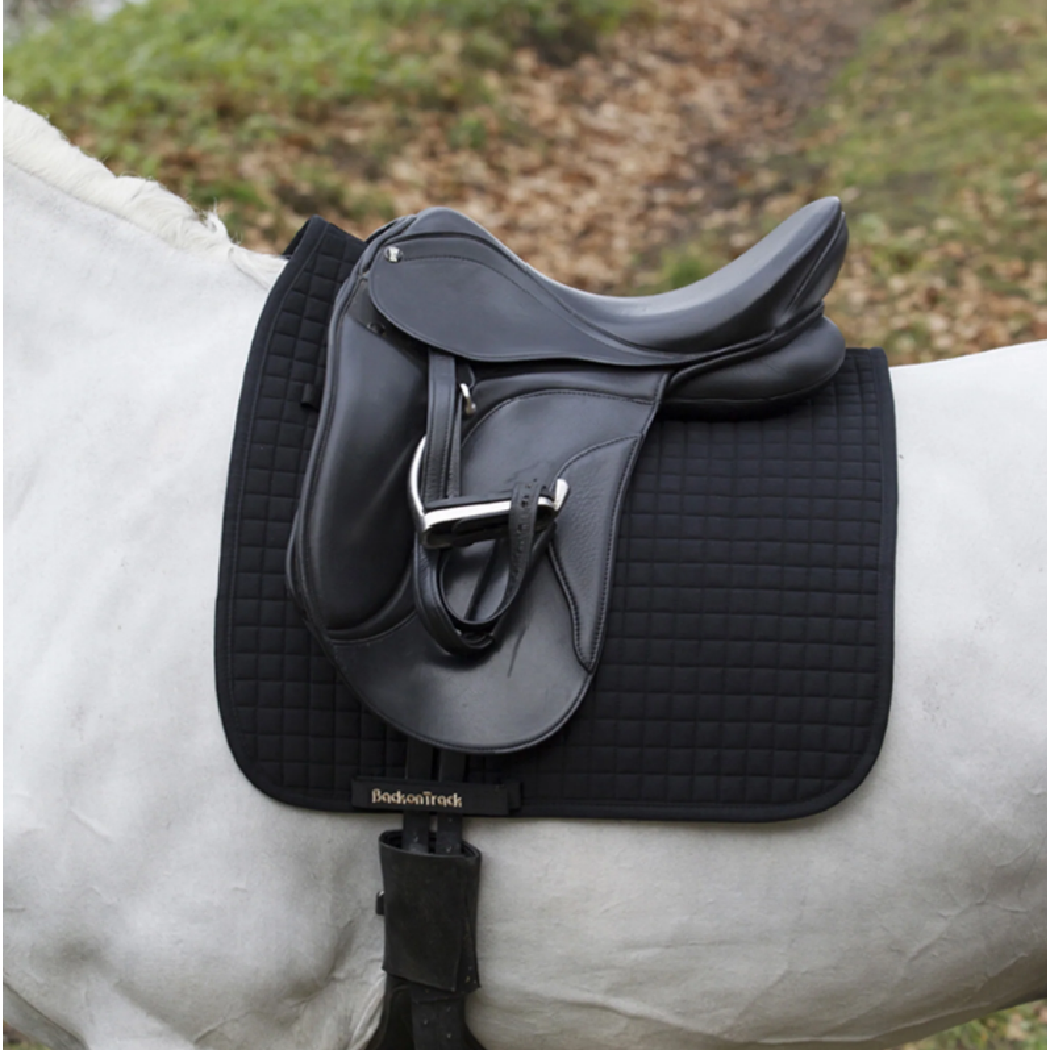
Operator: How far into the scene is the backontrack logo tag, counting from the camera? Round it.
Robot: 1.6m
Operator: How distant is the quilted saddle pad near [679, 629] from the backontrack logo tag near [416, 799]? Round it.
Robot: 0.3m
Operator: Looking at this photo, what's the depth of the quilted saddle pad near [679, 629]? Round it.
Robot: 1.6m
